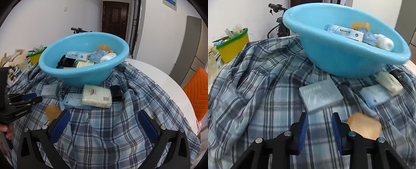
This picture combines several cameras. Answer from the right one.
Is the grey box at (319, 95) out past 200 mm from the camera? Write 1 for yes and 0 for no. 0
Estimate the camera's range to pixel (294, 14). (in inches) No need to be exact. 7 in
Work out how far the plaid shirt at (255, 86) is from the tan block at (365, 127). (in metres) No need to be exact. 0.23 m
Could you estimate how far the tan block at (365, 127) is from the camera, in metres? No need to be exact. 0.12 m
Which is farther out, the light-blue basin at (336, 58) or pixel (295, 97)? Pixel (295, 97)
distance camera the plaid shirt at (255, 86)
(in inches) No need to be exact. 8 in
